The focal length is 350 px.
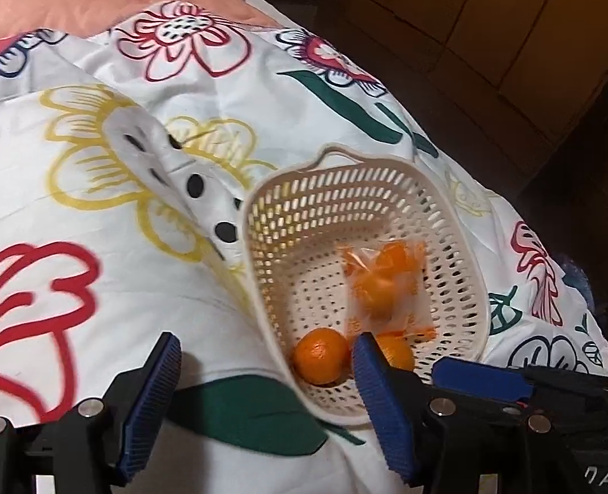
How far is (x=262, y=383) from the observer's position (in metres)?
0.14

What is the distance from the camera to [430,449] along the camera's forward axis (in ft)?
0.22

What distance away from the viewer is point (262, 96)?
0.35 m

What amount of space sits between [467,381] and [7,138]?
0.33m

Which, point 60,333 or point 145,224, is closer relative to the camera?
point 60,333

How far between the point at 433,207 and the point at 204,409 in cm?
22.6

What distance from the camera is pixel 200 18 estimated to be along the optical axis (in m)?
0.38

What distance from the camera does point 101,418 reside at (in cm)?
6.6

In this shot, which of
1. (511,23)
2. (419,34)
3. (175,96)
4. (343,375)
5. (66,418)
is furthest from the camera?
(419,34)

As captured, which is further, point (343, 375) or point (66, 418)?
point (343, 375)

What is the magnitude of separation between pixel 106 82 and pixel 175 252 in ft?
0.91

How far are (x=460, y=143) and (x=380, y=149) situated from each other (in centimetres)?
159.2

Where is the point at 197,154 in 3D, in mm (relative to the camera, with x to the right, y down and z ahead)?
(-96, -85, 300)

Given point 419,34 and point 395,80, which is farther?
point 395,80

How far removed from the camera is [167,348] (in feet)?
0.34

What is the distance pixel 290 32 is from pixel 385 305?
0.52 meters

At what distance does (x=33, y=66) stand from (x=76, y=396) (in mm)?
352

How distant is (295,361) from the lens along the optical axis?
8.81 inches

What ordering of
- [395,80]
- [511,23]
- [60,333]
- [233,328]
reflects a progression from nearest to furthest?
[60,333] → [233,328] → [511,23] → [395,80]

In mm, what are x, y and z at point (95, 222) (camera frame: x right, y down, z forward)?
(-100, -12, 146)

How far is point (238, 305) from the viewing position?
0.18 metres

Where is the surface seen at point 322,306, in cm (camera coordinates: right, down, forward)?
(1.4, 4.6, 26.7)

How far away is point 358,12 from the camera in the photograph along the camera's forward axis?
6.097 feet
